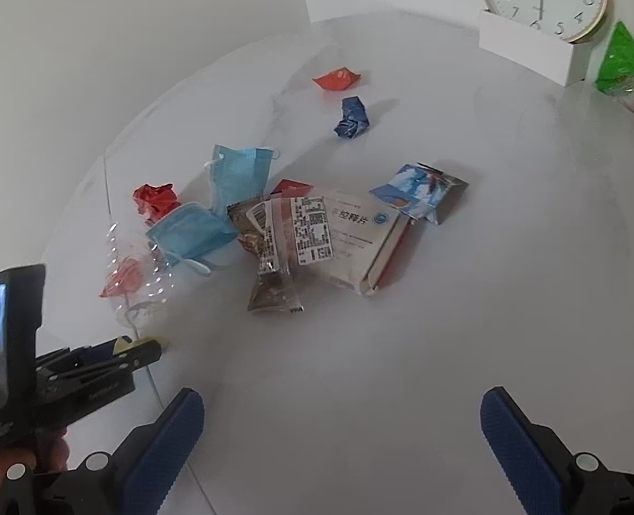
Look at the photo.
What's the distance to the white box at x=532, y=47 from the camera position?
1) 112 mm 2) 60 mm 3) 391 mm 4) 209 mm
3
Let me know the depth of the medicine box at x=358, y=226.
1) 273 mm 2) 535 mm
1
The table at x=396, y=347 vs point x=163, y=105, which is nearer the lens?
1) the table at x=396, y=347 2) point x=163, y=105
1
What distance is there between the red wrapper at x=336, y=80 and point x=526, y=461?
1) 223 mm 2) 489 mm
2
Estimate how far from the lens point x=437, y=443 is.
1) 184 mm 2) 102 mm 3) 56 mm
1
